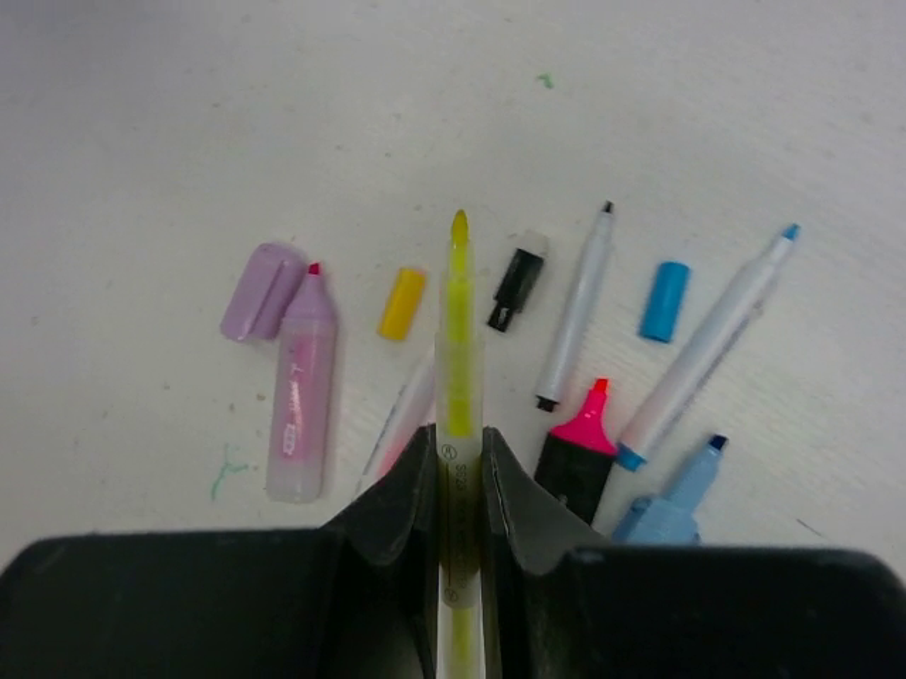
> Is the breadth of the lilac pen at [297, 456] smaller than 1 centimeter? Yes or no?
no
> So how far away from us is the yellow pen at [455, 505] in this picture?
about 12.0 centimeters
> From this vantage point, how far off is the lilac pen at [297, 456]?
about 23.3 centimeters
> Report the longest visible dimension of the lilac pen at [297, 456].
about 10.2 centimeters
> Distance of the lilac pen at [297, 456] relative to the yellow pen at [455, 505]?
about 13.2 centimeters
